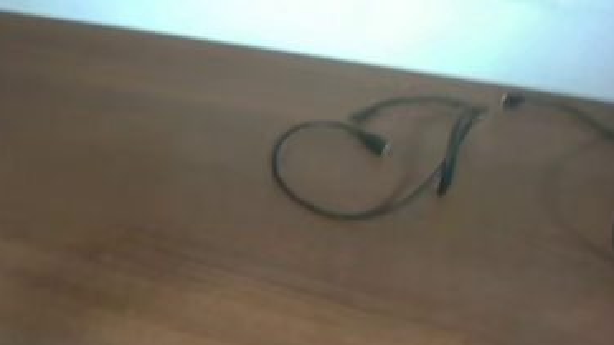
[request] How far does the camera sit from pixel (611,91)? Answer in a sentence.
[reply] The range from the camera to pixel (611,91) is 0.78 m.
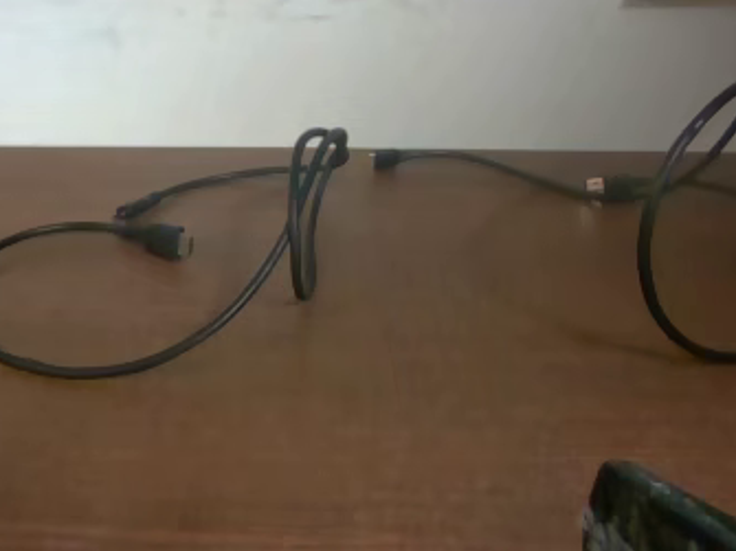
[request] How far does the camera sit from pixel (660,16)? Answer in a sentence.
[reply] The range from the camera to pixel (660,16) is 0.62 m.
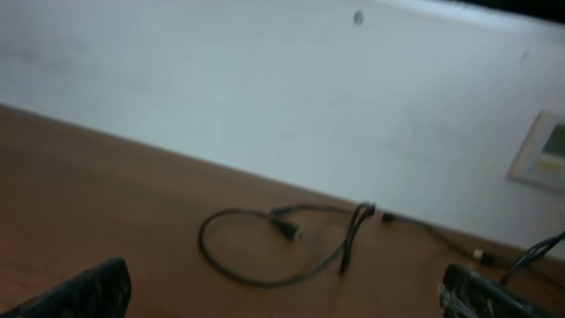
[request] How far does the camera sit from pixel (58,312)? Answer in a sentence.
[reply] The range from the camera to pixel (58,312) is 0.07 m.
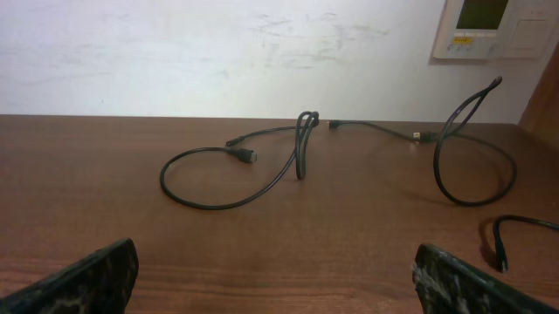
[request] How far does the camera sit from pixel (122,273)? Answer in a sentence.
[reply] The range from the camera to pixel (122,273) is 0.09 m.
